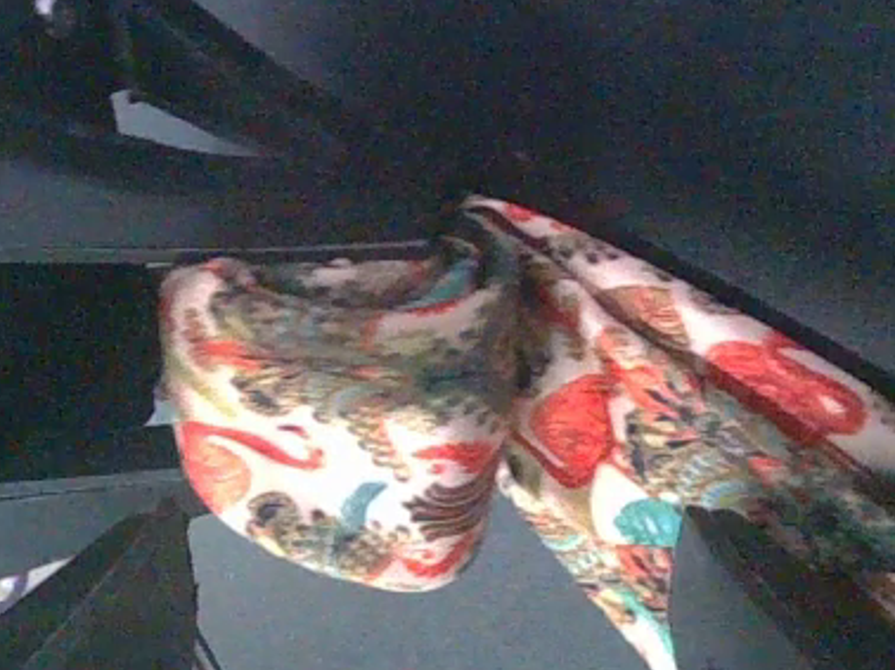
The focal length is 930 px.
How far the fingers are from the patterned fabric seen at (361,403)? 18 mm.
